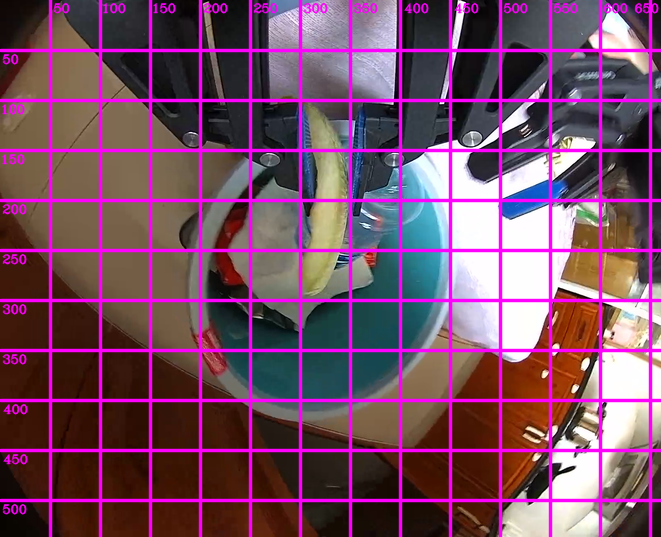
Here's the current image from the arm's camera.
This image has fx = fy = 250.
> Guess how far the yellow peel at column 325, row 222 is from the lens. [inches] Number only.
4.2
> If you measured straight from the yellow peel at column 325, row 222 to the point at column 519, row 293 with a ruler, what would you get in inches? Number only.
11.5
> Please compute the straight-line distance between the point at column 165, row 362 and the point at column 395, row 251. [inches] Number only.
19.3
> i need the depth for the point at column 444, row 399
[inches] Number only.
46.0
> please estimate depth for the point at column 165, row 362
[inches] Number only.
16.4
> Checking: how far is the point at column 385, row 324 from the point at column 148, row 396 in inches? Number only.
15.0
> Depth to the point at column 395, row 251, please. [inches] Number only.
10.9
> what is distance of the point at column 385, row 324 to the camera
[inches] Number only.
10.3
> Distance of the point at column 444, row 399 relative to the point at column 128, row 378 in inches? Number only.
55.0
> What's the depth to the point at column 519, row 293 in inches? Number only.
10.4
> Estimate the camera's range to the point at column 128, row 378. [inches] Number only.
10.9
